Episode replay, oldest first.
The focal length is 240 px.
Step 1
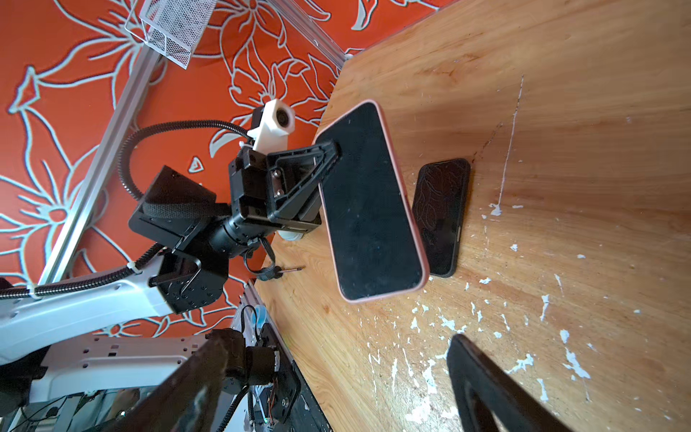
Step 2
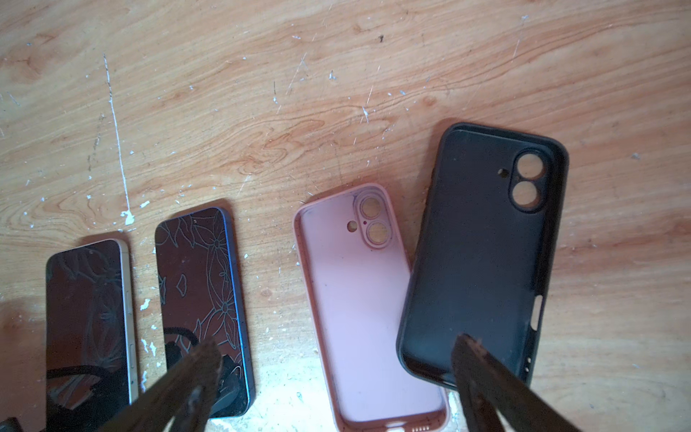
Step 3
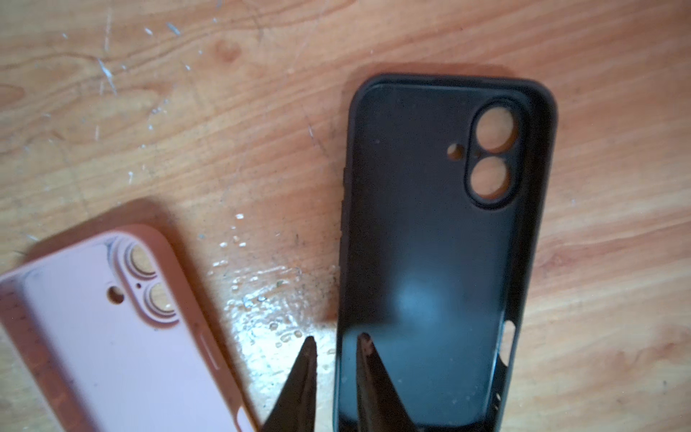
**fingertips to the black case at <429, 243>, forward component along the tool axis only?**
1.0 inches.

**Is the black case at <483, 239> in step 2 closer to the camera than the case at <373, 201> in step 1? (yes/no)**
Yes.

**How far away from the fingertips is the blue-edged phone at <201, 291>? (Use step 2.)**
5.9 inches.

